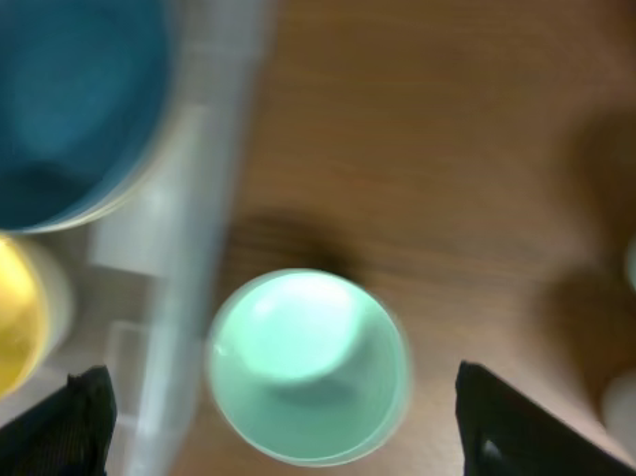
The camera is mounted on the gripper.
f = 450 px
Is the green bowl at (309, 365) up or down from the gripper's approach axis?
Down.
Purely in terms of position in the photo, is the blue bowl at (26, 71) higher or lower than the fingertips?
Higher.
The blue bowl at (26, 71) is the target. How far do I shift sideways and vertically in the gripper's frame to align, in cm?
17.7 cm left and 4.2 cm up.
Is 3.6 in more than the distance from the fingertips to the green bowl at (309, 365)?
No.
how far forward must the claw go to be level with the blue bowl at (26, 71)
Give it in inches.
~10.1 in.
